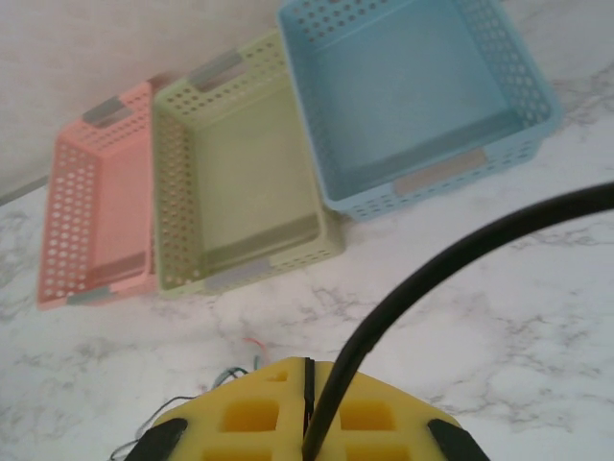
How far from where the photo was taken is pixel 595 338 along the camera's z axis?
12.44 inches

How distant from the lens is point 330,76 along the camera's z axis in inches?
19.70

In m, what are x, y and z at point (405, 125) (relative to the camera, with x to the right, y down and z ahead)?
(0.114, -0.125, 0.439)

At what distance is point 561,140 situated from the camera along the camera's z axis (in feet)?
1.206

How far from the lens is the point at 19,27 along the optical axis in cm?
46.5

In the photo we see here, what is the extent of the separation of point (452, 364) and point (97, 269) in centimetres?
52.8

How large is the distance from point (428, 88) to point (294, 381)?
0.437 meters

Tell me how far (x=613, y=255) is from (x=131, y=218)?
603 millimetres

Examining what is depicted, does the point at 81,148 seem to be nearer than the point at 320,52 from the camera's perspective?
No

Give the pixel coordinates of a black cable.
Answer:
(413, 288)

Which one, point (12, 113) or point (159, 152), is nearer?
point (159, 152)

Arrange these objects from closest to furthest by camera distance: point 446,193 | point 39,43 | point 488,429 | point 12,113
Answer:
1. point 488,429
2. point 446,193
3. point 39,43
4. point 12,113

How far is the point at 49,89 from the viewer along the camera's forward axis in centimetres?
56.1

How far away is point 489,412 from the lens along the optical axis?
0.332 m

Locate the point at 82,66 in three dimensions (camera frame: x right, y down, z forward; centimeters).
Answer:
(-31.9, -23.6, 53.2)

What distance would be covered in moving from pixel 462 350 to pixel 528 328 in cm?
6.0

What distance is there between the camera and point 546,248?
0.349 metres

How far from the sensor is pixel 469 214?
15.17 inches
